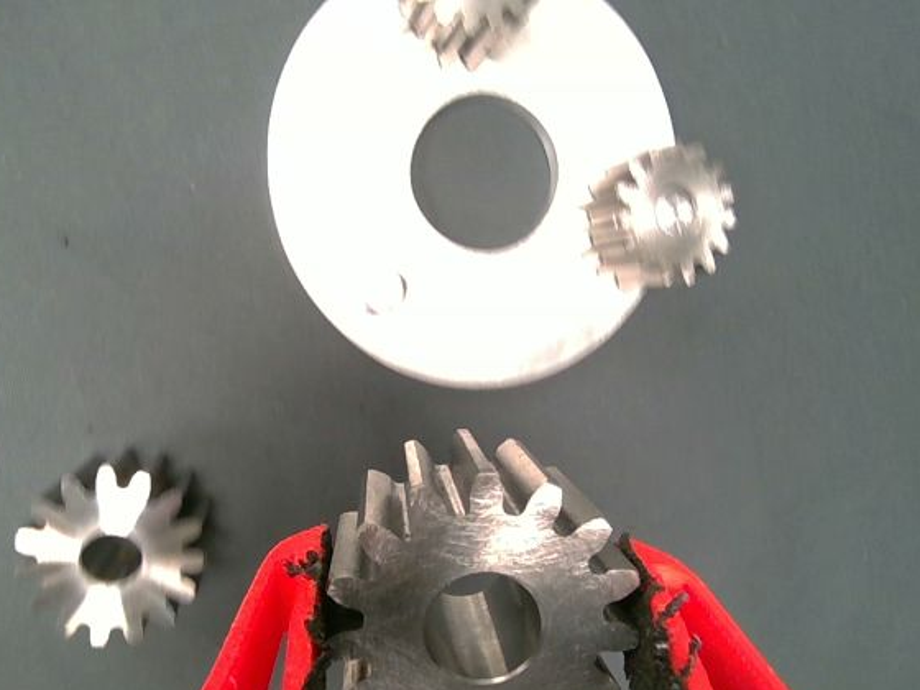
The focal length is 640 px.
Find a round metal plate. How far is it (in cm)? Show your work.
Pixel: (367, 197)
Opposite edges: (470, 73), (470, 388)
Apparent span = 388 - 73 = 315 px
Physical span ≈ 10.2 cm
Depth = focal length · physical span / apparent span = 640 · 10.2 / 315 = 20.7 cm
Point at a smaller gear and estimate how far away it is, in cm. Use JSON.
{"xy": [477, 616], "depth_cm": 9.6}
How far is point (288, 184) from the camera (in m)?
0.196
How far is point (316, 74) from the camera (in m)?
0.194
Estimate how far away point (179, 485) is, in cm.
21.0
